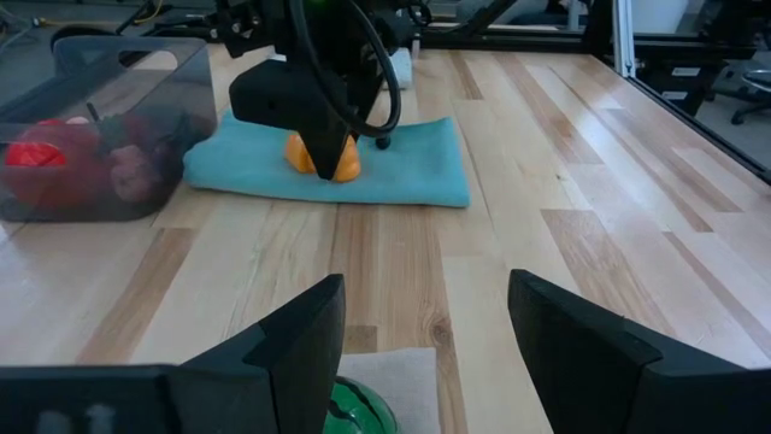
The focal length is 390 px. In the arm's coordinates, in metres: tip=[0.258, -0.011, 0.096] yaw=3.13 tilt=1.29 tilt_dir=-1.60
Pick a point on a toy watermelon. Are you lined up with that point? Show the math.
Toy watermelon: pixel (359, 415)
Where the gripper would land if it went straight down: below the image
Offset right in the image ≈ -0.018 m
Offset up in the image ≈ -0.014 m, ignoring height (the point only appears above the landing spot because of the viewpoint)
Image right, in the arm's axes = (cos(yaw), sin(yaw)) = (cos(3.13), sin(3.13)) = (-1.000, 0.012)
Image up, in the arm's axes = (-sin(yaw), cos(yaw)) = (-0.012, -1.000)
Move = offset right * image right + offset up * image up = -0.018 * (-1.000, 0.012) + (-0.014) * (-0.012, -1.000) = (0.018, 0.014) m
New position = tip + move = (0.258, -0.011) + (0.018, 0.014) = (0.276, 0.003) m
Length of the move = sqrt(0.018^2 + 0.014^2) = 0.023 m
Lined up (within 0.02 m)? 0.023 >= 0.02, so no
